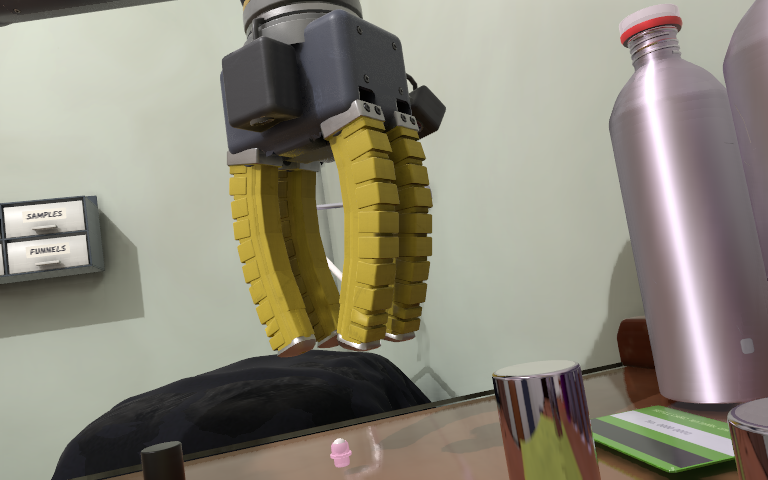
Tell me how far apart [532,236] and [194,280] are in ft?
3.815

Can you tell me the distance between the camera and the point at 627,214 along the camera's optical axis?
327 mm

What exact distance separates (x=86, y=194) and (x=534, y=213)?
1307 mm

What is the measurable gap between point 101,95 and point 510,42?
131.3 cm

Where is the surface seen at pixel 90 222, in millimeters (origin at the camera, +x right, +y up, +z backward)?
(-702, 42, -1406)

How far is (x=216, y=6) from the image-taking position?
5.494 ft

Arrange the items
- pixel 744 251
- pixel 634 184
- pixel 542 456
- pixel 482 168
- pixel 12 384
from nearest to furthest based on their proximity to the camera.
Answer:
pixel 542 456 < pixel 744 251 < pixel 634 184 < pixel 482 168 < pixel 12 384

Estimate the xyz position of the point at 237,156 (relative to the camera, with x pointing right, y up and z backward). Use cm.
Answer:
(-7.8, 4.4, -31.3)

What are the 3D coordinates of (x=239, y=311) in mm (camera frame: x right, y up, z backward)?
(-389, -193, -1583)

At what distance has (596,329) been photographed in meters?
0.526

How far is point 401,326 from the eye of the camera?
29.0cm

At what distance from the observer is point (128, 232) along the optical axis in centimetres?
153.6

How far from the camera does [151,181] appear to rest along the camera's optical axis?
1.568 meters

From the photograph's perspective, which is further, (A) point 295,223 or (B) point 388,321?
(A) point 295,223

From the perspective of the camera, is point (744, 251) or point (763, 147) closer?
point (763, 147)

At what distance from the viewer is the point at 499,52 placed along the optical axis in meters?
0.630

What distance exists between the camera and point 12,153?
1.489m

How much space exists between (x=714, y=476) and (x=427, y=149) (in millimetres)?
694

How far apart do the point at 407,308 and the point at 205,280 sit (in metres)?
1.371

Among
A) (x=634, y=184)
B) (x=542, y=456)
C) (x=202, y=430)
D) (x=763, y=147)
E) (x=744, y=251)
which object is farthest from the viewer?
(x=202, y=430)

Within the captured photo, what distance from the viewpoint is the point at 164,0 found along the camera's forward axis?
0.361 m

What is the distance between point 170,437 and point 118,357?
3.339 ft

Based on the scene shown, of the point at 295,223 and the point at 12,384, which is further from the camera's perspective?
the point at 12,384
